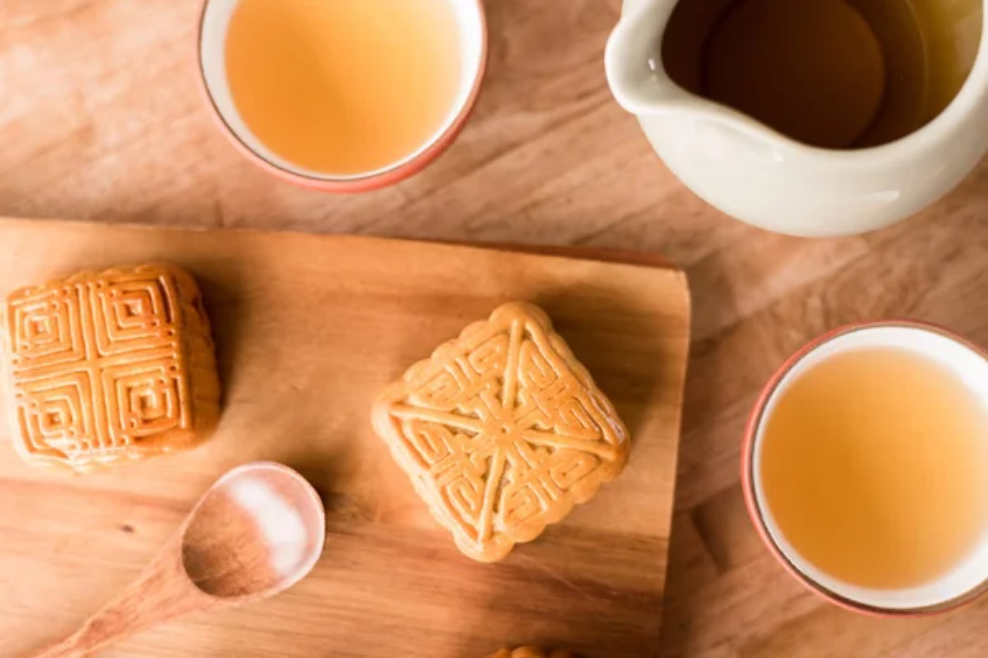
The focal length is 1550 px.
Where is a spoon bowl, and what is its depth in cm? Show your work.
Pixel: (254, 533)
Endpoints: (191, 579), (312, 487)
Size in the image = √((312 − 191)² + (579 − 487)²) = 152 px
Real size ≈ 4.1 cm
Depth = focal length × real size / size in the image = 1550 × 4.1 / 152 = 41.8 cm
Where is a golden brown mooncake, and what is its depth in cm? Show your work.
Pixel: (501, 431)
Endpoints: (494, 313), (511, 546)
Size in the image = √((511 − 494)² + (546 − 313)²) = 234 px
Real size ≈ 6.0 cm
Depth = focal length × real size / size in the image = 1550 × 6.0 / 234 = 39.7 cm
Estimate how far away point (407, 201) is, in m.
0.424
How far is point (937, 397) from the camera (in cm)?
39.3
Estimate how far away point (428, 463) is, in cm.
39.9
